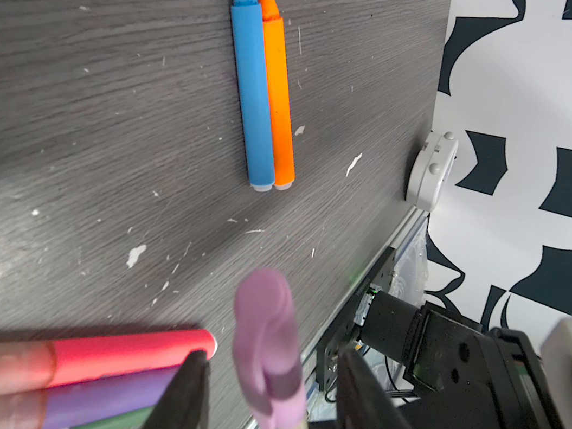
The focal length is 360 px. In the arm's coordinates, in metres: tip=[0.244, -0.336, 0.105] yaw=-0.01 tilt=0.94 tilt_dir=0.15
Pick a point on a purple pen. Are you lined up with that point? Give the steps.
Purple pen: at (109, 396)
Where the gripper would land if lowered straight down: (81, 253)
Error right in the picture ~ -0.004 m
Error up in the picture ~ -0.060 m
Picture right, in the arm's axes = (cos(yaw), sin(yaw)) = (cos(-0.01), sin(-0.01)) = (1.000, -0.010)
Picture up, in the arm's axes = (-sin(yaw), cos(yaw)) = (0.010, 1.000)
Move = error right * picture right + error up * picture up = -0.004 * (1.000, -0.010) + (-0.060) * (0.010, 1.000) = (-0.005, -0.060) m
New position = tip + move = (0.244, -0.336) + (-0.005, -0.060) = (0.239, -0.396) m
Length of the move = sqrt((-0.005)**2 + (-0.060)**2) = 0.060 m
Lined up (within 0.02 m)? 0.060 >= 0.02, so no
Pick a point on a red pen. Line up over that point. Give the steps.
Red pen: at (125, 354)
Where the gripper would land if lowered straight down: (81, 253)
Error right in the picture ~ 0.006 m
Error up in the picture ~ -0.047 m
Picture right, in the arm's axes = (cos(yaw), sin(yaw)) = (cos(-0.01), sin(-0.01)) = (1.000, -0.010)
Picture up, in the arm's axes = (-sin(yaw), cos(yaw)) = (0.010, 1.000)
Move = error right * picture right + error up * picture up = 0.006 * (1.000, -0.010) + (-0.047) * (0.010, 1.000) = (0.006, -0.047) m
New position = tip + move = (0.244, -0.336) + (0.006, -0.047) = (0.250, -0.383) m
Length of the move = sqrt(0.006**2 + (-0.047)**2) = 0.047 m
Lined up already (within 0.02 m)? 0.047 >= 0.02, so no
